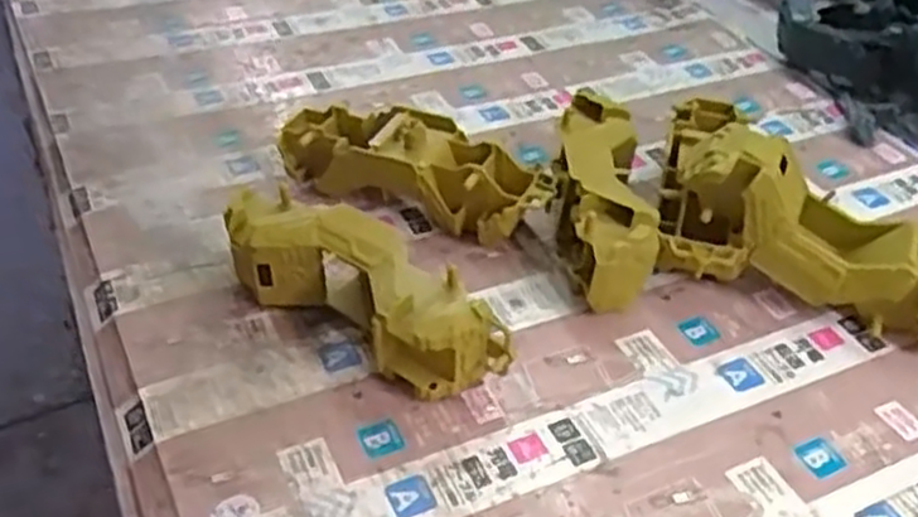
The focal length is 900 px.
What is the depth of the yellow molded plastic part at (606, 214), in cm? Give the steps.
Endpoints: (599, 93), (608, 312)
True size ≈ 13.4 cm
Size in the image = √((608 - 599)² + (312 - 93)²) = 219 px
Distance = focal length × true size / size in the image = 900 × 13.4 / 219 = 55.1 cm
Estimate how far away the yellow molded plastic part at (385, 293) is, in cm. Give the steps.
Endpoints: (227, 207), (506, 371)
True size ≈ 16.9 cm
Size in the image = √((506 - 227)² + (371 - 207)²) = 324 px
Distance = focal length × true size / size in the image = 900 × 16.9 / 324 = 46.9 cm
